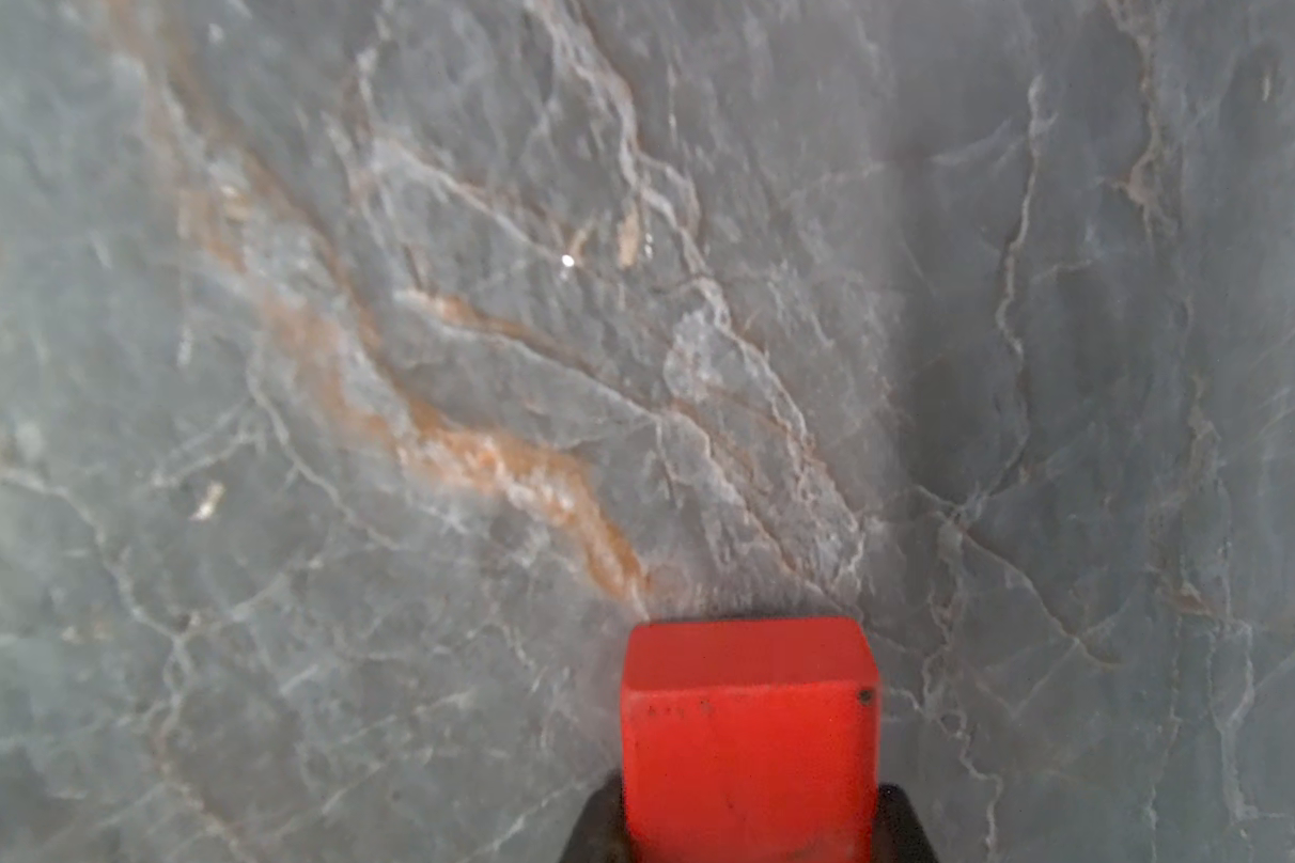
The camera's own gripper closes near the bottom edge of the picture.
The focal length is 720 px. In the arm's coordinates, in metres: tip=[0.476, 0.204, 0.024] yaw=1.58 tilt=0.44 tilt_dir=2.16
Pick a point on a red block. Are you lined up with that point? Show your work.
Red block: pixel (750, 707)
Going straight down, the gripper lands at: (756, 848)
Error right in the image ≈ -0.005 m
Error up in the image ≈ 0.026 m
Image right, in the arm's axes = (cos(yaw), sin(yaw)) = (cos(1.58), sin(1.58)) = (-0.009, 1.000)
Image up, in the arm's axes = (-sin(yaw), cos(yaw)) = (-1.000, -0.009)
Move = error right · image right + error up · image up = -0.005 · (-0.009, 1.000) + 0.026 · (-1.000, -0.009) = (-0.026, -0.005) m
Goal = tip + move = (0.476, 0.204) + (-0.026, -0.005) = (0.450, 0.199) m
Length of the move = √((-0.026)² + (-0.005)²) = 0.026 m
Lined up (within 0.02 m)? 0.026 ≥ 0.02, so no
